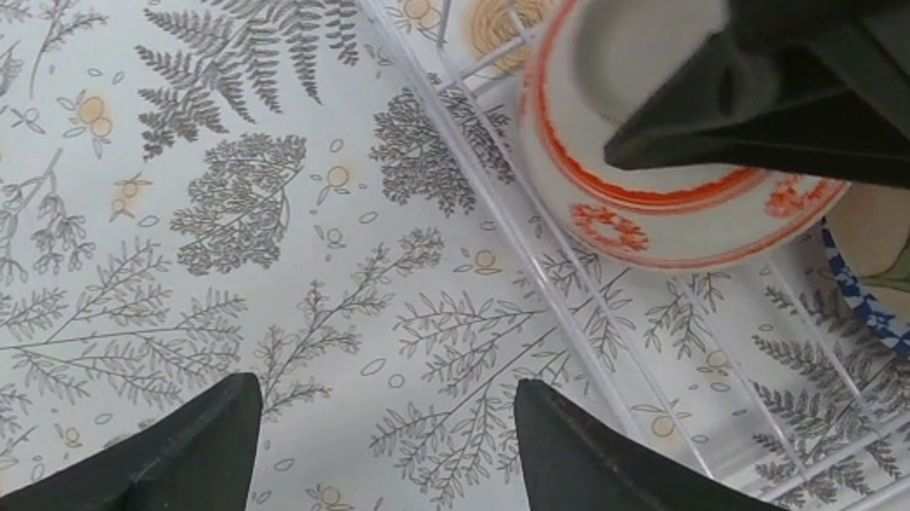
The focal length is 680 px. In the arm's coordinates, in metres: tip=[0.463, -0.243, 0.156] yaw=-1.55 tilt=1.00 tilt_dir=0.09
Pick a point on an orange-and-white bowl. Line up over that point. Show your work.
Orange-and-white bowl: pixel (623, 32)
Spot straight below the gripper: (426, 394)
Offset right in the picture ~ 0.062 m
Offset up in the picture ~ 0.100 m
Picture right, in the arm's axes = (cos(yaw), sin(yaw)) = (cos(-1.55), sin(-1.55)) = (0.021, -1.000)
Picture up, in the arm's axes = (-sin(yaw), cos(yaw)) = (1.000, 0.021)
Move = offset right * picture right + offset up * picture up = 0.062 * (0.021, -1.000) + 0.100 * (1.000, 0.021) = (0.101, -0.060) m
Goal = tip + move = (0.463, -0.243) + (0.101, -0.060) = (0.564, -0.303) m
Length of the move = sqrt(0.101**2 + (-0.060)**2) = 0.117 m
Lined up to begin with (within 0.02 m)? 0.117 >= 0.02, so no
